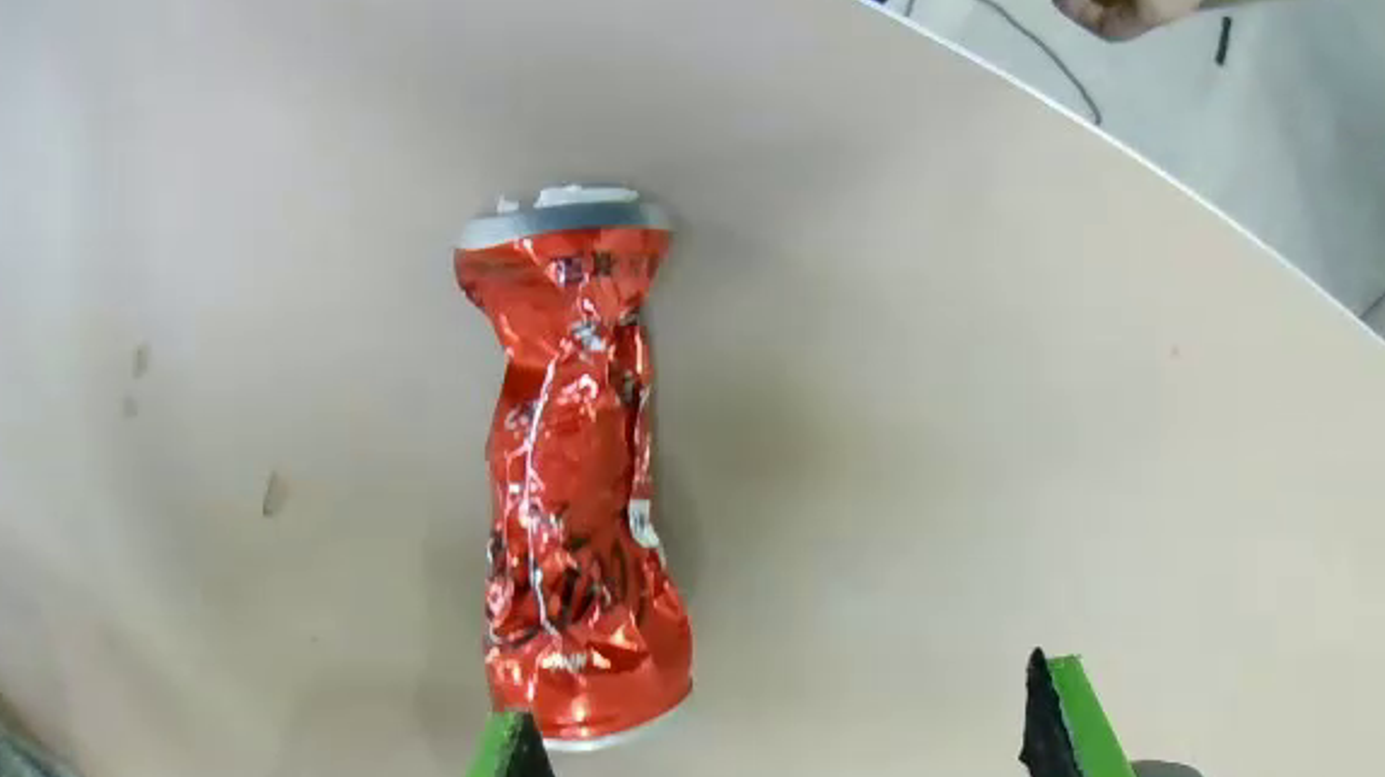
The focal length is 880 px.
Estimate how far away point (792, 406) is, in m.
0.23
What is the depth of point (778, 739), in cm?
24.8
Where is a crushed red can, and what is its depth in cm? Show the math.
Location: (587, 640)
Edges: (560, 189), (589, 746)
Apparent size = sqrt((589 - 560)^2 + (746 - 189)^2) = 558 px
True size ≈ 12.2 cm
Depth = focal length * true size / apparent size = 880 * 12.2 / 558 = 19.2 cm
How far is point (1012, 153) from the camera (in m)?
0.22
